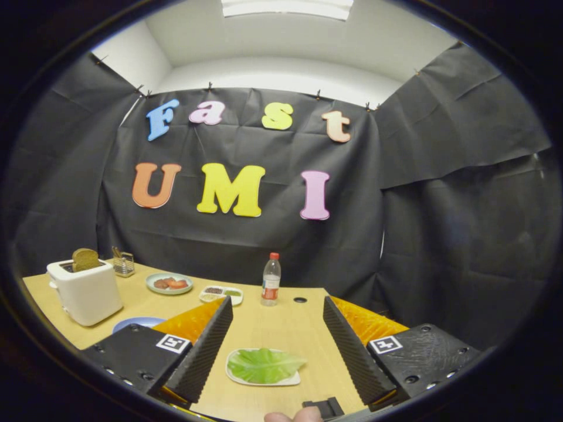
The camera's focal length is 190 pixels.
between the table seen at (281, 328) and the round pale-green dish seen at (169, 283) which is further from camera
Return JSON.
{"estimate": "round pale-green dish"}

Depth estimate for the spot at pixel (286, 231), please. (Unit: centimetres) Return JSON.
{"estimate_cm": 100.1}

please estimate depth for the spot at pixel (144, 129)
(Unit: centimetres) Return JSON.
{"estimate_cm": 93.2}

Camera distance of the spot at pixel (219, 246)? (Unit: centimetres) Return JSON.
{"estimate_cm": 94.9}

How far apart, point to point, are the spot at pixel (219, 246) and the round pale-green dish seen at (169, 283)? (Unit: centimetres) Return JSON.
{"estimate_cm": 37.6}

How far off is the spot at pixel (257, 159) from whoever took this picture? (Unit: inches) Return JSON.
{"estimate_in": 40.6}

